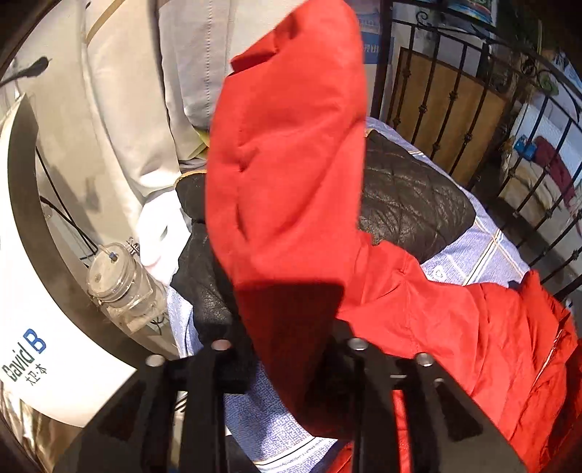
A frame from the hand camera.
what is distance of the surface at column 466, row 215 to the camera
27.4 cm.
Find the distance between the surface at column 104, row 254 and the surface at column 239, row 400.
I'd say 31.7 cm.
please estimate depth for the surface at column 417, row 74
Somewhere near 63.4 cm.
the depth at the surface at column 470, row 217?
Approximately 27.7 cm.
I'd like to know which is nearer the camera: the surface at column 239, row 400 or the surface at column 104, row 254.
The surface at column 239, row 400 is closer.
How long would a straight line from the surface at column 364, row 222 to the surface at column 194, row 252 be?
The distance is about 18.1 cm.
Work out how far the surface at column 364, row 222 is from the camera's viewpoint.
The surface at column 364, row 222 sits about 23.5 cm away.
